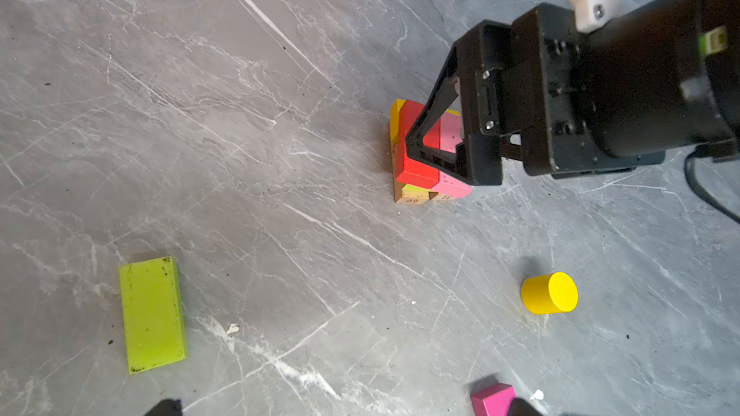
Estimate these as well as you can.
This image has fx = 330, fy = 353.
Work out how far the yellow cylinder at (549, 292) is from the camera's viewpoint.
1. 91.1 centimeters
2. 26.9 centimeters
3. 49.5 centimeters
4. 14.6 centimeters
2. 26.9 centimeters
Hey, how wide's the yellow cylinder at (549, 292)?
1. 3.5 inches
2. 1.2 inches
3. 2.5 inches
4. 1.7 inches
2. 1.2 inches
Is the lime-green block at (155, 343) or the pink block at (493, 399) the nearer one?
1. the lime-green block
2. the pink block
1. the lime-green block
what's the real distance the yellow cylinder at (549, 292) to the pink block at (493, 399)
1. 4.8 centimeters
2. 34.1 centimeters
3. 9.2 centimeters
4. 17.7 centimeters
3. 9.2 centimeters
